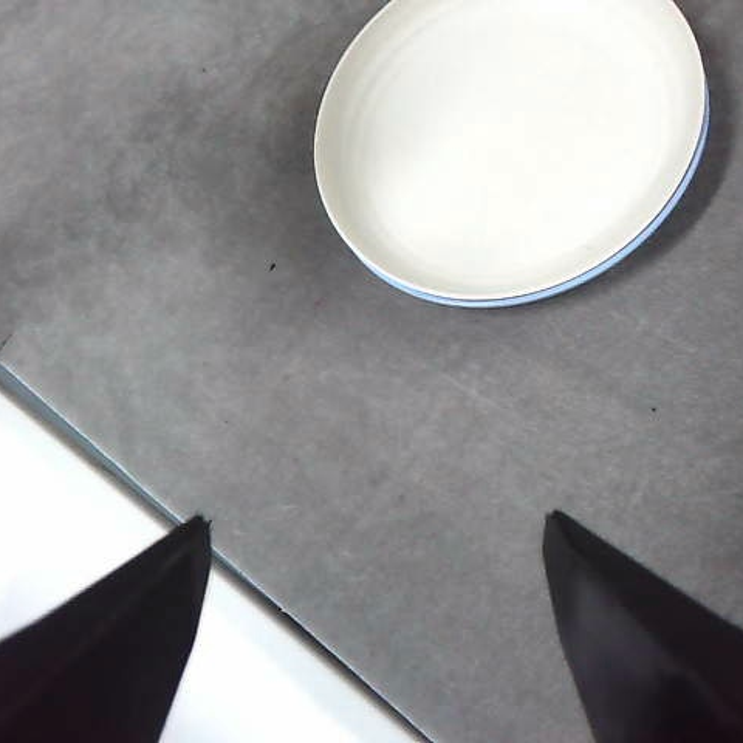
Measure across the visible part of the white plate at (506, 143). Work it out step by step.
True size: about 19.9 cm
Edges: (315, 153), (700, 153)
Size in pixels = 700 - 315 = 385 px
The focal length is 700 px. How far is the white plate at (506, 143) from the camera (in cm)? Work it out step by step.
Distance = focal length * true size / size in pixels = 700 * 19.9 / 385 = 36.2 cm
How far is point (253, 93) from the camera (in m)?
0.48
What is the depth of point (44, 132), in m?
0.54
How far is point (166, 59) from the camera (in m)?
0.52
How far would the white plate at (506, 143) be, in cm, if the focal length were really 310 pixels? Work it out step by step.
Distance = focal length * true size / size in pixels = 310 * 19.9 / 385 = 16.0 cm
